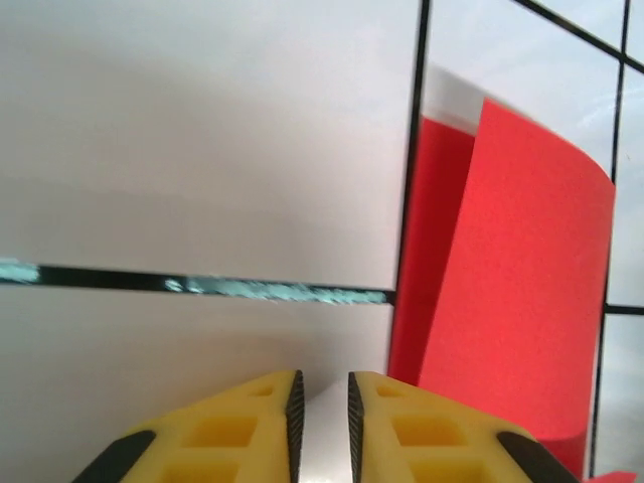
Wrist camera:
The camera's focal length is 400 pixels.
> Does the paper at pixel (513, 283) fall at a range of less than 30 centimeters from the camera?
yes
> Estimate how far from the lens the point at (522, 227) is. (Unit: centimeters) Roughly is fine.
The depth is 13 centimeters.
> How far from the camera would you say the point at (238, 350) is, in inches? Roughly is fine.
Its depth is about 4 inches.
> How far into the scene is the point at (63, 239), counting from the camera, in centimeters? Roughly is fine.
Estimated at 7 centimeters.
